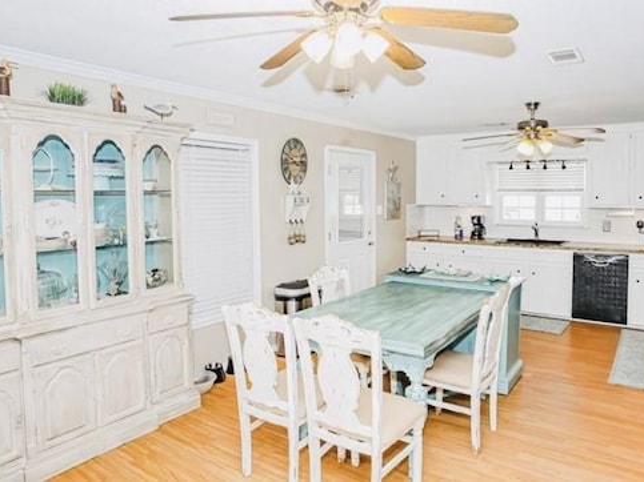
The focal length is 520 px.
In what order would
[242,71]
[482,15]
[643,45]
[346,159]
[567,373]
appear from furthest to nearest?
[346,159] > [567,373] > [242,71] > [643,45] > [482,15]

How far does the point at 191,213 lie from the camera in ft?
13.9

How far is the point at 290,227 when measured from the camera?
16.7 feet

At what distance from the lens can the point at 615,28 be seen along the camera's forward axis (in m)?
2.53

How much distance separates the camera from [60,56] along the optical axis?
325 centimetres

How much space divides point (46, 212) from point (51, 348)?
767 millimetres

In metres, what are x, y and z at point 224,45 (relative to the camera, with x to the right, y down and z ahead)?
(-0.55, -1.11, 2.98)

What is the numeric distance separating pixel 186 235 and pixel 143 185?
2.57ft

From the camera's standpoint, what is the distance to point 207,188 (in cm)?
432

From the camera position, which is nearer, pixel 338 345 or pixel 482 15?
pixel 482 15

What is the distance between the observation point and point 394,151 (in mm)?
6787

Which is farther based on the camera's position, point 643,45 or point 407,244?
point 407,244

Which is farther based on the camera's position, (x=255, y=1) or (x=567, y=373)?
(x=567, y=373)

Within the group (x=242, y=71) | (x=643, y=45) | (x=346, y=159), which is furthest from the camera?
(x=346, y=159)

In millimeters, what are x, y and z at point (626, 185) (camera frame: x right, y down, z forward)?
(3586, -653, 5834)

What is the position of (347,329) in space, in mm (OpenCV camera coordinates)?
(115, 394, 2291)

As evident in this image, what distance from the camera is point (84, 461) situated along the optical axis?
3.12 m

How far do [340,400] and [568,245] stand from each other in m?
4.76

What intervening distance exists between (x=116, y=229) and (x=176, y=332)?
2.65 feet

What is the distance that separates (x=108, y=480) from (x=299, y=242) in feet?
9.14

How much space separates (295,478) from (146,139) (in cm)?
228

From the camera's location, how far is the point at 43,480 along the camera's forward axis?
9.66 feet

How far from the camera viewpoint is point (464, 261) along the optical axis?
22.2 ft
